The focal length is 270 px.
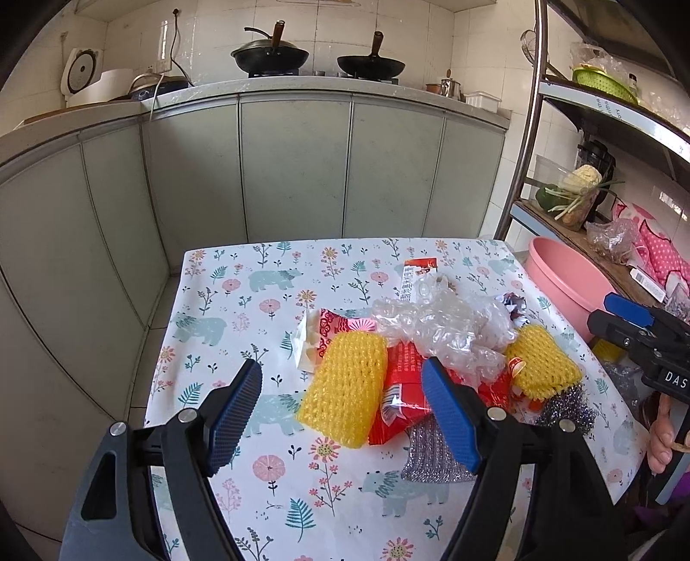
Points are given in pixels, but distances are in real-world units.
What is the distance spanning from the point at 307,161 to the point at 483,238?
3.209 feet

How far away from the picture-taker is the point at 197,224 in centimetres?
90.1

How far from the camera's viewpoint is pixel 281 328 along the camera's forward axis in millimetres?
253

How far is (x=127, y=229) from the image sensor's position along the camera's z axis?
2.030 ft

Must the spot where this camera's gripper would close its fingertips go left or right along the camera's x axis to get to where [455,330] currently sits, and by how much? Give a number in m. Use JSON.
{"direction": "right", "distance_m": 0.068}

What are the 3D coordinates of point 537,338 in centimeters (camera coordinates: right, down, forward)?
(17.3, 3.9, 18.8)

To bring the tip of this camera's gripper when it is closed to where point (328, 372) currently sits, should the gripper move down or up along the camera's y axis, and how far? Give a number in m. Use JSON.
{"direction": "down", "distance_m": 0.020}

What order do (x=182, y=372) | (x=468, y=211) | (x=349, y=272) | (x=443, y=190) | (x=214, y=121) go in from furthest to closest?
1. (x=468, y=211)
2. (x=443, y=190)
3. (x=214, y=121)
4. (x=349, y=272)
5. (x=182, y=372)

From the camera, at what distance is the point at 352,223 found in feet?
3.584

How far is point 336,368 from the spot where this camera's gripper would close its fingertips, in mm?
50

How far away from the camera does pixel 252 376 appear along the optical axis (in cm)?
10.1

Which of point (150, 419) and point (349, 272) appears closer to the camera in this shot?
point (150, 419)

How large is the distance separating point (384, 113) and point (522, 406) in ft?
3.234

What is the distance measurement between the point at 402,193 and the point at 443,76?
0.986 m

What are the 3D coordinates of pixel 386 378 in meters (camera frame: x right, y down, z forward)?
(0.029, 0.057, 0.173)

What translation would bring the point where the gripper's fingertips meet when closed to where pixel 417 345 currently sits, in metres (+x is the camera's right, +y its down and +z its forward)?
(0.051, 0.001, 0.044)

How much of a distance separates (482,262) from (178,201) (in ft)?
3.255

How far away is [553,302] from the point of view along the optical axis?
0.318 meters

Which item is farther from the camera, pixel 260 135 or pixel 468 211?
pixel 468 211

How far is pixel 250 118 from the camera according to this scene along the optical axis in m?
0.716

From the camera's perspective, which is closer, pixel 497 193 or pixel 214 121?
pixel 214 121

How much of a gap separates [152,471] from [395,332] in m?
0.216

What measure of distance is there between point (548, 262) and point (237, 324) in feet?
1.898

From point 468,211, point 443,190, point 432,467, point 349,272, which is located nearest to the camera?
point 432,467

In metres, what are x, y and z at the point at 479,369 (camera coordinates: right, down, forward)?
(0.082, 0.045, 0.140)

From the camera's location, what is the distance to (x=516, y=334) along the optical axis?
0.164 m

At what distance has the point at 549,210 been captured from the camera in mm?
521
